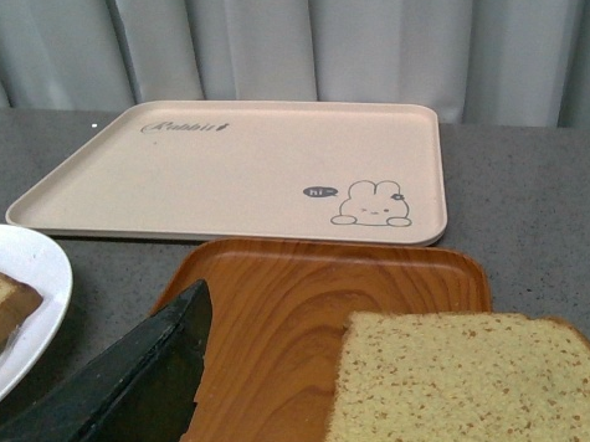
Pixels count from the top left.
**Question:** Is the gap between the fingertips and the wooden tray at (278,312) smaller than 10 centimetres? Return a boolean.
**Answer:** false

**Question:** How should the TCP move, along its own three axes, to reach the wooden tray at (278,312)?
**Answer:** left 6.8 centimetres, down 18.0 centimetres, forward 17.4 centimetres

